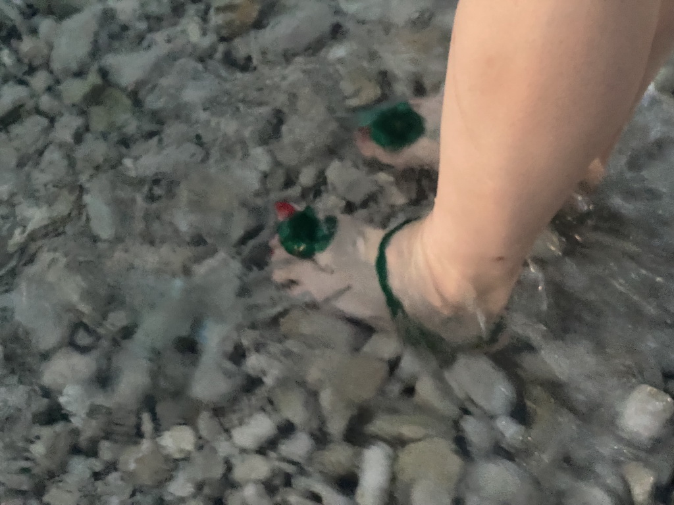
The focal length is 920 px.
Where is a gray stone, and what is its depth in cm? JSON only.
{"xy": [319, 330], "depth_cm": 85.4}
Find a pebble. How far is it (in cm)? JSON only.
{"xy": [408, 427], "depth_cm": 80.1}
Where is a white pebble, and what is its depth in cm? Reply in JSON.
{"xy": [254, 431], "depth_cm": 81.2}
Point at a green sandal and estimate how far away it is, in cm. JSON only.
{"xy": [320, 236], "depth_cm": 87.3}
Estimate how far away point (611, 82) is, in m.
0.565
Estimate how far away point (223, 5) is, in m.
1.044
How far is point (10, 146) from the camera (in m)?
0.973
